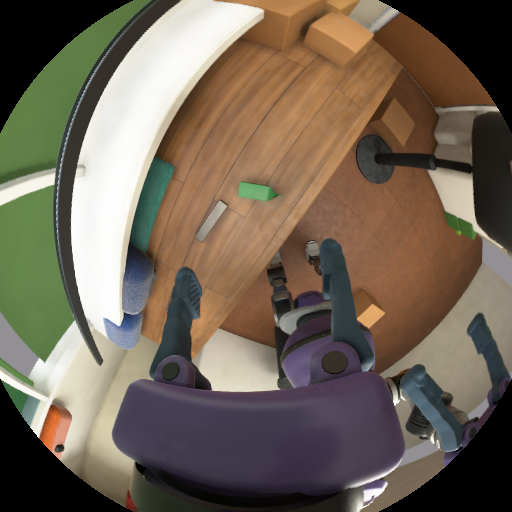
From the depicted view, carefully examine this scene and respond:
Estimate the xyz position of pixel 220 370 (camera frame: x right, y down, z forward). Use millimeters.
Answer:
(-359, 1159, 1438)

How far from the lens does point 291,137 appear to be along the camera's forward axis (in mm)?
468

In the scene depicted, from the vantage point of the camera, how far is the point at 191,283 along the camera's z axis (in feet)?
0.40

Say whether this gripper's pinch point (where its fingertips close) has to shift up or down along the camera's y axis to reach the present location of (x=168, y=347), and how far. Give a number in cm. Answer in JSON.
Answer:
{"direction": "down", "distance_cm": 3.6}

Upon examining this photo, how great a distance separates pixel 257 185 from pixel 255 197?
39 mm

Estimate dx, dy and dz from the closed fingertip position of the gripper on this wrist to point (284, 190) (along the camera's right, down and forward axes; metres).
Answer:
(0.098, -0.236, 0.420)

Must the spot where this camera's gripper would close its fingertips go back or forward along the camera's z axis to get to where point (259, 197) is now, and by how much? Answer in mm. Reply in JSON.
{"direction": "forward", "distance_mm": 387}

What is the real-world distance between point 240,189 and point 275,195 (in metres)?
0.12

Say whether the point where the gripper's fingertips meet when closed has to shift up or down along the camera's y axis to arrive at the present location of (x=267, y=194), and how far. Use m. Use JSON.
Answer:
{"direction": "up", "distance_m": 0.204}

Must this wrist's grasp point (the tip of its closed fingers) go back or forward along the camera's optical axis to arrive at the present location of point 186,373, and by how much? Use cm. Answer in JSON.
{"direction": "back", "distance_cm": 8.3}

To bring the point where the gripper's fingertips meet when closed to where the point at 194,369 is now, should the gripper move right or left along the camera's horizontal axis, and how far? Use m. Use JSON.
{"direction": "left", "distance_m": 0.028}

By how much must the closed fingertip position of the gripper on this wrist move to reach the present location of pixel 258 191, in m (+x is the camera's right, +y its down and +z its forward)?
(0.008, -0.213, 0.377)

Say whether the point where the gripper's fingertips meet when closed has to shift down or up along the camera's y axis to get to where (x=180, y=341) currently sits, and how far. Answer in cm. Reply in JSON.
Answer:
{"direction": "down", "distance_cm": 3.5}

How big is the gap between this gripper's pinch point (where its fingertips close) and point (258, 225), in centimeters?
49.6

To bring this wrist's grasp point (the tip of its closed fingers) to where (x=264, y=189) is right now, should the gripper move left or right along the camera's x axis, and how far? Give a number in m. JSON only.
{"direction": "right", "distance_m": 0.027}

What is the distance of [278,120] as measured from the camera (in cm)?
44.0

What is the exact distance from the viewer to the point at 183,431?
0.080 ft

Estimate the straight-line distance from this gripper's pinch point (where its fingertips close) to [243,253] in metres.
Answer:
0.54

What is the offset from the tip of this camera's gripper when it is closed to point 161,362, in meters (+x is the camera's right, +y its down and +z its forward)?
(-0.042, 0.038, -0.078)

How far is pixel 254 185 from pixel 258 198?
0.04 m
